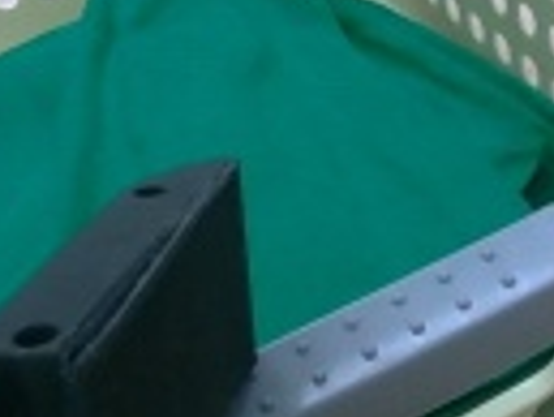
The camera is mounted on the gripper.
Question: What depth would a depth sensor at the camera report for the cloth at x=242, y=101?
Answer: 26.8 centimetres.

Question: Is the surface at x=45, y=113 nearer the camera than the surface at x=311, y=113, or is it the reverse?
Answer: The surface at x=311, y=113.

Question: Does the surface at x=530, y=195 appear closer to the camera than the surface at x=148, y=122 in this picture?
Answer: Yes.

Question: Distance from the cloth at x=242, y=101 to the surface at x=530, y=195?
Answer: 8.9 centimetres.

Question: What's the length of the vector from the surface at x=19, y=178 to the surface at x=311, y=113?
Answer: 8.4 centimetres.

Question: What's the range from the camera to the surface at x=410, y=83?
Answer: 26.9 centimetres.

